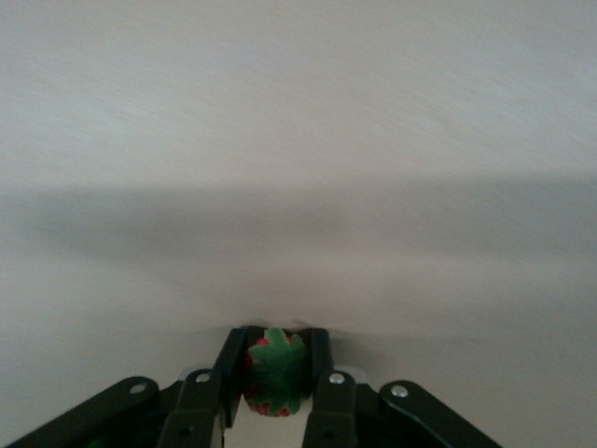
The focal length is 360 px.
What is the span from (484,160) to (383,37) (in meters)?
0.058

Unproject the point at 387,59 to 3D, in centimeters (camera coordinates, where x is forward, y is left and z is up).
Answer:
(13.1, -3.1, 6.1)

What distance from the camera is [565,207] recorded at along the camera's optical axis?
135 mm

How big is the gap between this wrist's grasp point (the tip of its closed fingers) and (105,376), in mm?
80

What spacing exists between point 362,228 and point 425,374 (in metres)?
0.068

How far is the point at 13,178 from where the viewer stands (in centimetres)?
15.2

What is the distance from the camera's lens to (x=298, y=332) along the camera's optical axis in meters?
0.153

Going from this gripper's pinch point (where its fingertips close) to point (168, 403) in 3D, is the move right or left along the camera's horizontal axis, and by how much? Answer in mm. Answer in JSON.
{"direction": "left", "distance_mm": 31}

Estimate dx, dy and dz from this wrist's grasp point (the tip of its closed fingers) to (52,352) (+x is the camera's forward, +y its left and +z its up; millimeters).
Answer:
(1, 104, 5)

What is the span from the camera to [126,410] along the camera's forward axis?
0.100m

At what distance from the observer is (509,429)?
152mm

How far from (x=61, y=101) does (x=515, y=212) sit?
18.4 centimetres

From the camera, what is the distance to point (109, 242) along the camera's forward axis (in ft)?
0.503

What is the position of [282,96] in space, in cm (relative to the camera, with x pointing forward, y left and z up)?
(13.7, 0.7, 5.0)

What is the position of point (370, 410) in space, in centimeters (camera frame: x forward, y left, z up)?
(10.9, -2.1, -5.5)

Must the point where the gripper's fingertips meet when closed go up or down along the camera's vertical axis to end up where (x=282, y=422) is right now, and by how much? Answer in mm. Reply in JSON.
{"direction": "down", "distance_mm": 24}

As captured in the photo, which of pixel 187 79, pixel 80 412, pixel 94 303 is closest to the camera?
pixel 80 412

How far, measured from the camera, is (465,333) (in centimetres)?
14.7

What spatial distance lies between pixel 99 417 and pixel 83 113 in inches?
4.47

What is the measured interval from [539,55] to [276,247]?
119mm

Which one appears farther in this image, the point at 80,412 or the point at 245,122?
the point at 245,122

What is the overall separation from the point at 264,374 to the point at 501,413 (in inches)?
4.05

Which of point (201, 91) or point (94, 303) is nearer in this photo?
point (201, 91)

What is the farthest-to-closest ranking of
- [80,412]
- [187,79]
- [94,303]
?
[94,303] → [187,79] → [80,412]

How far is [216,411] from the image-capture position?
9.5 cm

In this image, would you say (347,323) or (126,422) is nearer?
(126,422)

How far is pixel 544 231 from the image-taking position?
13.7 centimetres
